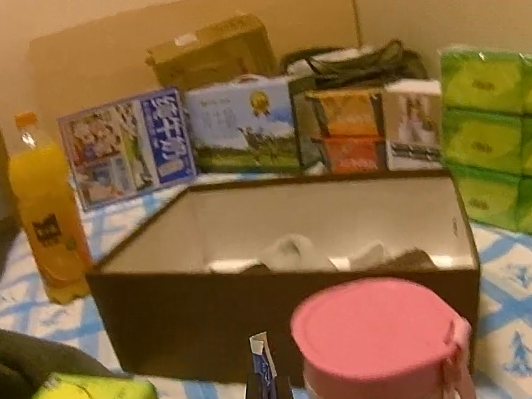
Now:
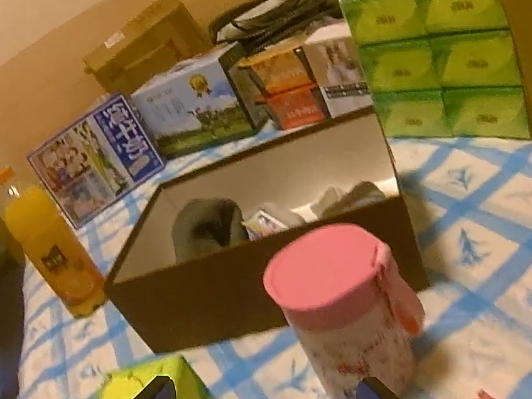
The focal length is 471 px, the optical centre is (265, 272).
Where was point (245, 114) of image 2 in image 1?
[296, 149]
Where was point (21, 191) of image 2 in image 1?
[37, 144]
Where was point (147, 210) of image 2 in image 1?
[166, 209]
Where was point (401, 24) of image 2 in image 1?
[497, 94]
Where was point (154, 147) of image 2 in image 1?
[191, 154]
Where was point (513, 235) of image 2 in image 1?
out of view
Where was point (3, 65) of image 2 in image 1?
[69, 28]
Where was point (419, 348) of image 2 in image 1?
out of view
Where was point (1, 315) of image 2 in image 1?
out of view
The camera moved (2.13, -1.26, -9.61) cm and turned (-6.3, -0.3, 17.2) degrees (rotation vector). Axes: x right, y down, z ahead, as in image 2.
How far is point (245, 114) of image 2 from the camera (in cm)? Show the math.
In image 1: (296, 149)
Lens distortion: too large to triangulate
Depth by eye ≈ 101.6 cm
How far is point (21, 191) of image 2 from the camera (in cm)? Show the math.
In image 1: (37, 144)
Lens distortion: too large to triangulate
Depth by eye ≈ 65.6 cm
